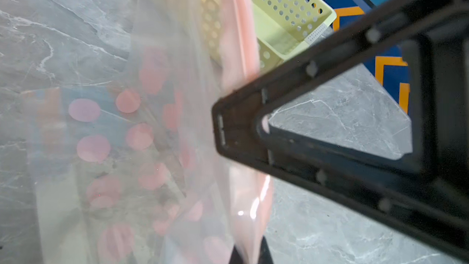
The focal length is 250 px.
(1) fingertips to the green basket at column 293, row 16, full move in tool frame pls
A: right by 7.7 cm, then down by 2.1 cm, then forward by 42.7 cm
B: right by 7.7 cm, then up by 2.1 cm, then forward by 42.7 cm
C: left by 7.7 cm, then down by 2.1 cm, then forward by 42.7 cm
D: left by 7.7 cm, then up by 2.1 cm, then forward by 42.7 cm
Solution: B
